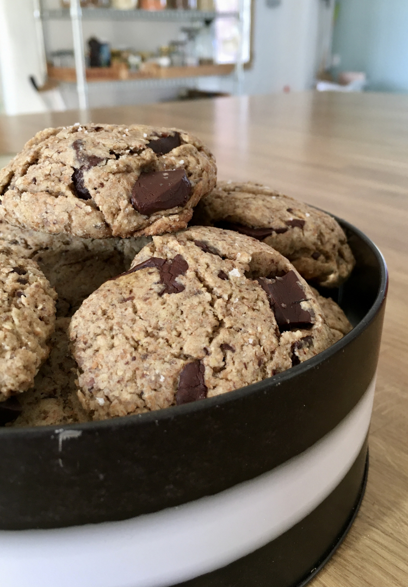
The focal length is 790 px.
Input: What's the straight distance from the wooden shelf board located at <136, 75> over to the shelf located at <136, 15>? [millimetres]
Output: 275 mm
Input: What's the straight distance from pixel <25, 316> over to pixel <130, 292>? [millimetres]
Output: 204 mm
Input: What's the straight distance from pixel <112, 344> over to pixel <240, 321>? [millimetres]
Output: 248 mm
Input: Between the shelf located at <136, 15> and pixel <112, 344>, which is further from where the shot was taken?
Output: the shelf located at <136, 15>
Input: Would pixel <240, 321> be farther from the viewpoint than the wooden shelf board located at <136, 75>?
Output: no
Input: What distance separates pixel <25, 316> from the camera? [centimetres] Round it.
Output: 150 cm
